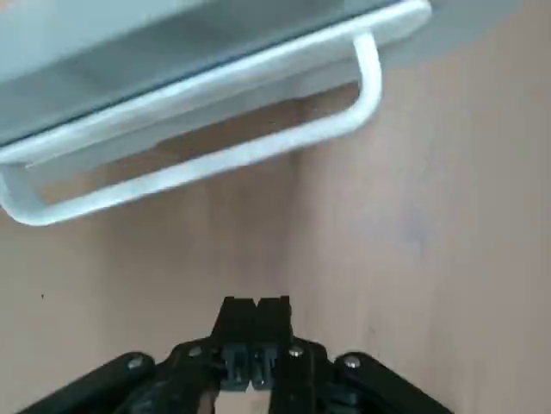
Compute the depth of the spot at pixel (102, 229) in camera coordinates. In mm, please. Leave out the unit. 429
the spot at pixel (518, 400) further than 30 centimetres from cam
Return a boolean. True
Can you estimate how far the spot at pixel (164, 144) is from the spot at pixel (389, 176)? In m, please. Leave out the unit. 0.266
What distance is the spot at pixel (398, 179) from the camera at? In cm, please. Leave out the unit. 36.7
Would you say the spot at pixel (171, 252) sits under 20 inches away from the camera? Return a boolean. True
